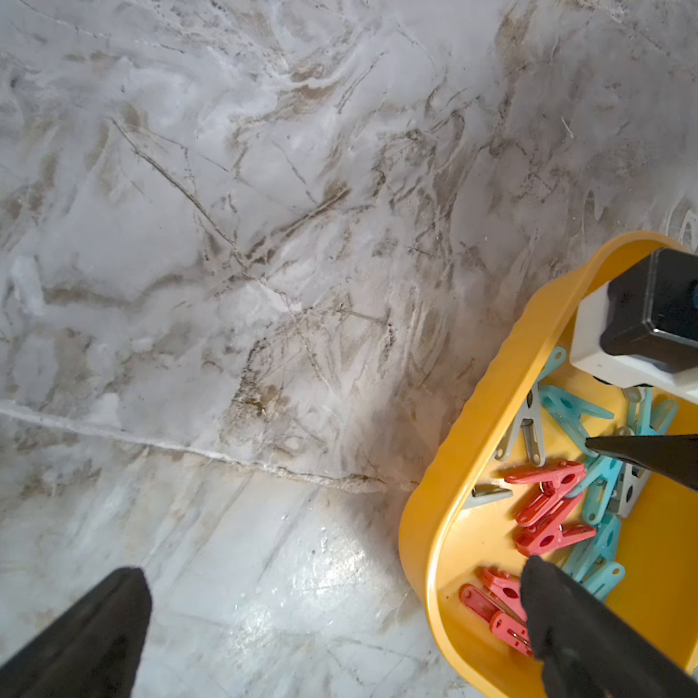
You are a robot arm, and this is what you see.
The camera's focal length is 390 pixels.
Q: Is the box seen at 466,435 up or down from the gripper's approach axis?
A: Down
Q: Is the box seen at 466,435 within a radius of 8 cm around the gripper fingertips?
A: No
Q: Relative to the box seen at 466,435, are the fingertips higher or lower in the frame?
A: Lower
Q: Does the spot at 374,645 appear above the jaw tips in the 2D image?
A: No
